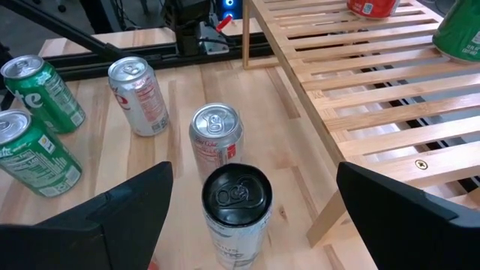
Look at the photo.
Q1. From the wrist cam's point of view, where is the silver can at (132, 79) relative to the gripper's aim, horizontally and vertically? Reply in plain English.
A1. The move is 15.8 centimeters left and 0.8 centimeters up.

